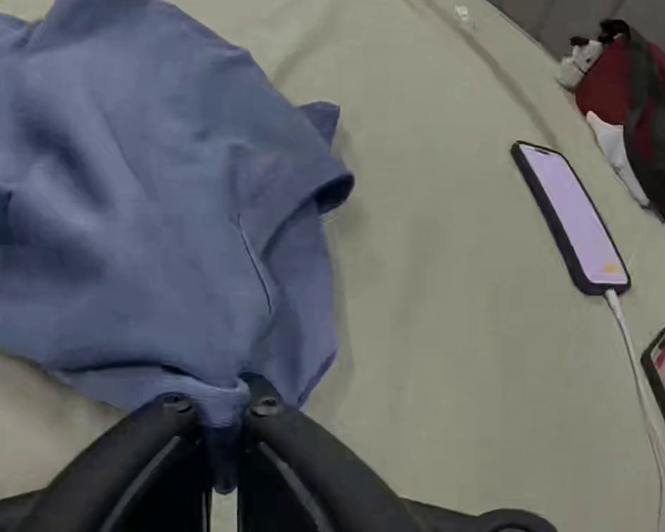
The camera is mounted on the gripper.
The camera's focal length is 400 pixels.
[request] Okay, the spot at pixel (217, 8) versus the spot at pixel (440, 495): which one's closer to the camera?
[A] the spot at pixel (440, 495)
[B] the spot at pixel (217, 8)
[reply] A
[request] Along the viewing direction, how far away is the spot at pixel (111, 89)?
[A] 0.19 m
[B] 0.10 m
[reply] A
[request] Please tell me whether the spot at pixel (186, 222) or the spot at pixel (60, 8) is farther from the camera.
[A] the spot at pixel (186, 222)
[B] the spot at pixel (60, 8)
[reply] B
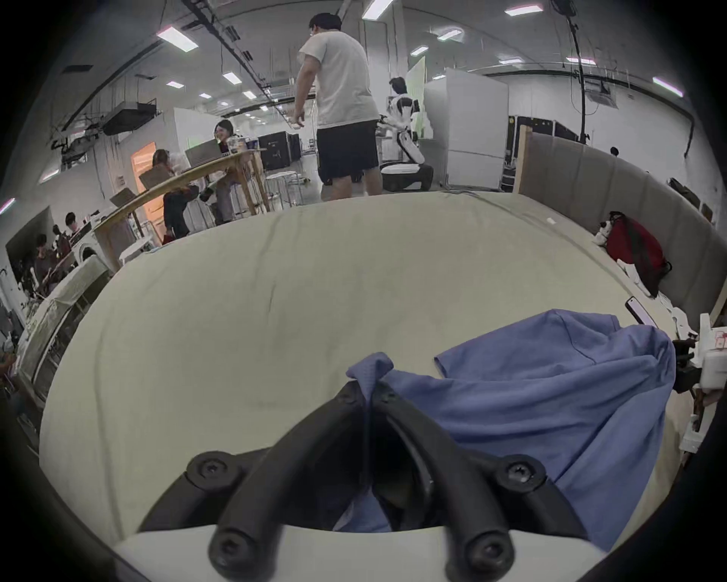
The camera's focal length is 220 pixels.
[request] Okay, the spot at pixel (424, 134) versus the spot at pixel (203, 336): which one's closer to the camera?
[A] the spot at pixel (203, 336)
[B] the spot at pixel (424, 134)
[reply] A
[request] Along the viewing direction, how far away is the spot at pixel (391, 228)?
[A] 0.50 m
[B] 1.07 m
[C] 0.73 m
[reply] A
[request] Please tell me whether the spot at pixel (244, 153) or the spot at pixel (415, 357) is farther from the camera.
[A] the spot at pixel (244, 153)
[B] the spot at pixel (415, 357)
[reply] A
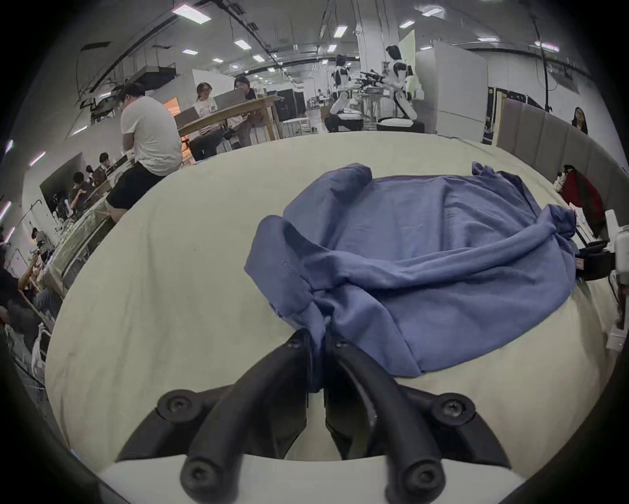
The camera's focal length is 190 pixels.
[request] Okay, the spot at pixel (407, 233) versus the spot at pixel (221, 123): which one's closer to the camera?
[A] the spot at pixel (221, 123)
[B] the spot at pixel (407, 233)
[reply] B
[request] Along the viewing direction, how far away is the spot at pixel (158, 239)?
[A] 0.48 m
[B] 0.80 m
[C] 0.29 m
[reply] C
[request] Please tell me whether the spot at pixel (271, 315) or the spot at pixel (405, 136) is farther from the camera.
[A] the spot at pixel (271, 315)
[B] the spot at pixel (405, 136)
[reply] B
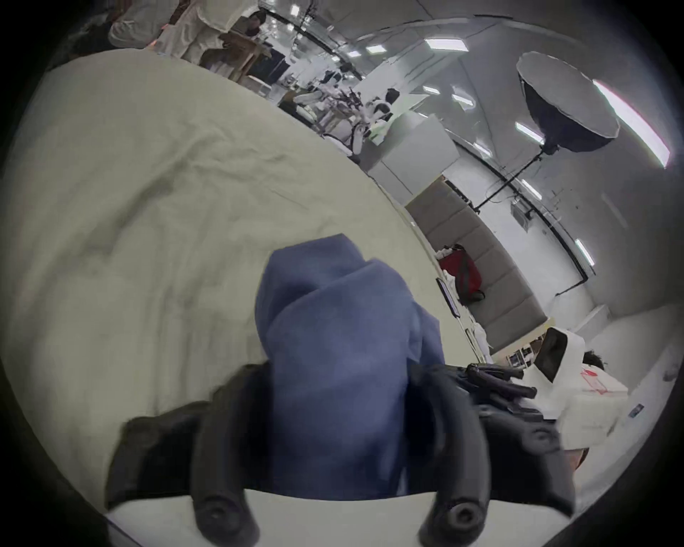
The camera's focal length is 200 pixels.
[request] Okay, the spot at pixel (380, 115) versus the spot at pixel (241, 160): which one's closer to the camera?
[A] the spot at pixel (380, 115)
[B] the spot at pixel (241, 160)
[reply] B
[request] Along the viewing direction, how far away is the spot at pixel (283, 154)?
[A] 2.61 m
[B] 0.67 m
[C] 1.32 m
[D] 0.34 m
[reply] D
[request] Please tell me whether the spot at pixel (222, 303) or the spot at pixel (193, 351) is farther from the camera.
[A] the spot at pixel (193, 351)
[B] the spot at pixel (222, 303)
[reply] B
